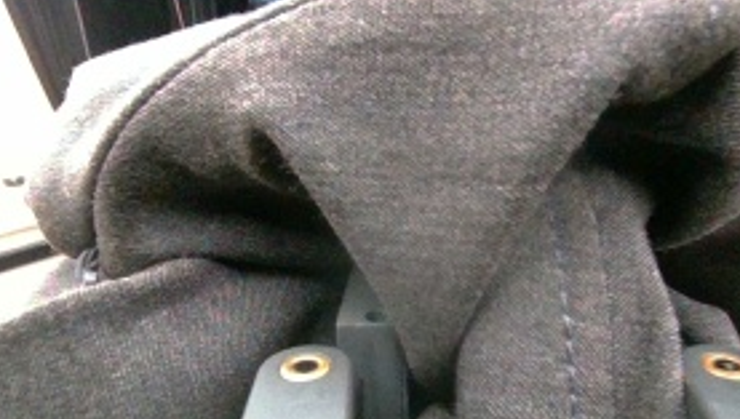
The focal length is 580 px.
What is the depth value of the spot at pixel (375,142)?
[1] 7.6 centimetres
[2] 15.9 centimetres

1

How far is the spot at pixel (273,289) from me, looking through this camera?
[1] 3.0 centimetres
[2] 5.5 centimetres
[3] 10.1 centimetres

3

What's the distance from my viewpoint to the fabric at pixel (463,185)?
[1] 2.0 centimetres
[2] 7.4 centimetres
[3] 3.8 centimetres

2

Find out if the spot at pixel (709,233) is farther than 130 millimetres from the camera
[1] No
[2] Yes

1

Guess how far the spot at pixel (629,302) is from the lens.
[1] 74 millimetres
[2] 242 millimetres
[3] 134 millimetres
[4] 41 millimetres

1

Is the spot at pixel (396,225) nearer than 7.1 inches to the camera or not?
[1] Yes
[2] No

1

